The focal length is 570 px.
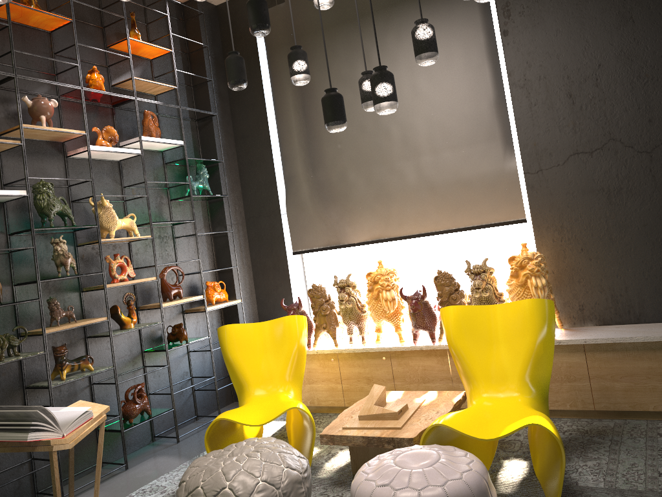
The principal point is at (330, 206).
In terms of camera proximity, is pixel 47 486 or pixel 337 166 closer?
pixel 47 486

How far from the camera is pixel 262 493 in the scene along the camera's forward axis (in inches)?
103

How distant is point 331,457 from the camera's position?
365cm

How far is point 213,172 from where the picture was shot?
555 cm

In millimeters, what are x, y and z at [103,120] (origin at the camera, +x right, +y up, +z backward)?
(-1843, 698, -4625)

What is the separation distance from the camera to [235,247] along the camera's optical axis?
553 centimetres

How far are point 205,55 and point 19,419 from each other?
12.2 ft

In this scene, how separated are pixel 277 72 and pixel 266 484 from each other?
386 centimetres

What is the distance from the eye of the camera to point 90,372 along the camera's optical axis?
12.8 ft

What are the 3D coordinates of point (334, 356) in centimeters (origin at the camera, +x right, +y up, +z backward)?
(3, -119, -455)

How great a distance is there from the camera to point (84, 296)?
422cm

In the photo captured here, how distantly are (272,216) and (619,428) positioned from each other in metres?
3.37

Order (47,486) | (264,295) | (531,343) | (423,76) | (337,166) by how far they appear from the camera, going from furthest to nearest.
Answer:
(264,295)
(337,166)
(423,76)
(47,486)
(531,343)

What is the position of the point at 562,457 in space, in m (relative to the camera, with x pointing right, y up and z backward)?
(1.07, -1.16, -2.64)

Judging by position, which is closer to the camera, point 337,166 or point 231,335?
point 231,335

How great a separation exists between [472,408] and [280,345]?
150 centimetres

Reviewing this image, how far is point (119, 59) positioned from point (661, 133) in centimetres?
420

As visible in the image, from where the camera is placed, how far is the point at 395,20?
4.91 meters

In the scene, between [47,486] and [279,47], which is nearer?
[47,486]

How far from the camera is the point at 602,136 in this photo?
3946 mm

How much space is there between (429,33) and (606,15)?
1.75 metres

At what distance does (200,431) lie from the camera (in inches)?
183

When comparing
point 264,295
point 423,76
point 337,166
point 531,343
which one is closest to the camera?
point 531,343
